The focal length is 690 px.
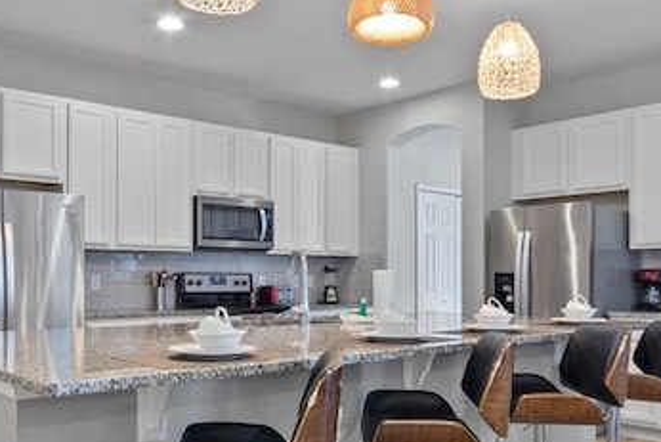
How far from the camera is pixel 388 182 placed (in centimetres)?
661

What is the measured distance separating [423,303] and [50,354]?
17.6 ft

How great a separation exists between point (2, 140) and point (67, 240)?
0.89 metres

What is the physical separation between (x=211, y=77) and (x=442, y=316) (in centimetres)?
302

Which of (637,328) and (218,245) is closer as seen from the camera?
(637,328)

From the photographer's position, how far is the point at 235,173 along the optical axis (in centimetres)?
577

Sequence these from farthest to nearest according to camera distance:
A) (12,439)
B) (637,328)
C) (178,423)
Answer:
(637,328)
(178,423)
(12,439)

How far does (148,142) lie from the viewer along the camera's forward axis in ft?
17.1

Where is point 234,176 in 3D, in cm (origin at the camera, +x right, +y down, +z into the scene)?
(-81, -36, 575)

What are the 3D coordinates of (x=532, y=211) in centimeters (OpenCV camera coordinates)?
(153, -6, 541)

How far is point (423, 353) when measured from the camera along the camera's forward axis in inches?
93.3

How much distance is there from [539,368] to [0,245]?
304cm

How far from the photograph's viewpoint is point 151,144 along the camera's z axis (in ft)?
17.2

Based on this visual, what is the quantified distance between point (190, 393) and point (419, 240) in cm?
505

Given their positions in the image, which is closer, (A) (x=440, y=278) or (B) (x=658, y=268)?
(B) (x=658, y=268)

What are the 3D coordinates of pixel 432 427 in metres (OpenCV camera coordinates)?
(0.31, 0.62, 2.07)

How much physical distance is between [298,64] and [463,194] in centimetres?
180

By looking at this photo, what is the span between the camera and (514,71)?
132 inches

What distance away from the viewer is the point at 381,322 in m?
2.52

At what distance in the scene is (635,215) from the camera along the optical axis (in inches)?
210

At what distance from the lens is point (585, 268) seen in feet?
16.7

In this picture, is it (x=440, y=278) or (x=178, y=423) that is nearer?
(x=178, y=423)

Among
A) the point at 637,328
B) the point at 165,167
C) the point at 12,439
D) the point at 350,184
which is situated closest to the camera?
the point at 12,439
